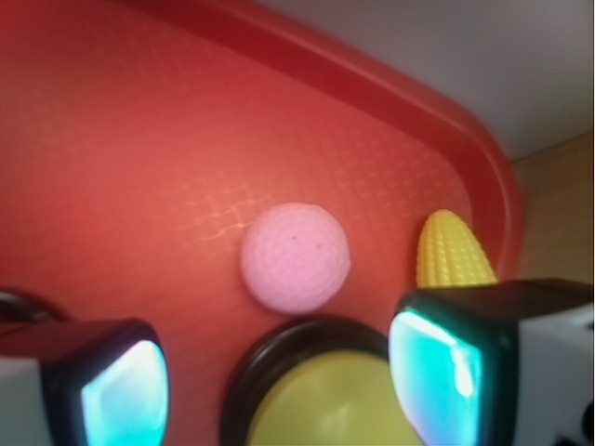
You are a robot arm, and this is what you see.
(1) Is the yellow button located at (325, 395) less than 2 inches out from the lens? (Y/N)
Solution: N
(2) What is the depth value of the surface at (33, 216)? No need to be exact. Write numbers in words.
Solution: Five inches
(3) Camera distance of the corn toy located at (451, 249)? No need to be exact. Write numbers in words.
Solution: Five inches
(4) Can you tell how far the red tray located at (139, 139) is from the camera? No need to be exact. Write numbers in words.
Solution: Five inches
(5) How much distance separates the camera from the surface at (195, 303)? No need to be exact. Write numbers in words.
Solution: Five inches
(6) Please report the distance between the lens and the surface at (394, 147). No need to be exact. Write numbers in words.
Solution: Six inches
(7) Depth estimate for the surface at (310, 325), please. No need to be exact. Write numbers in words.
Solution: Five inches
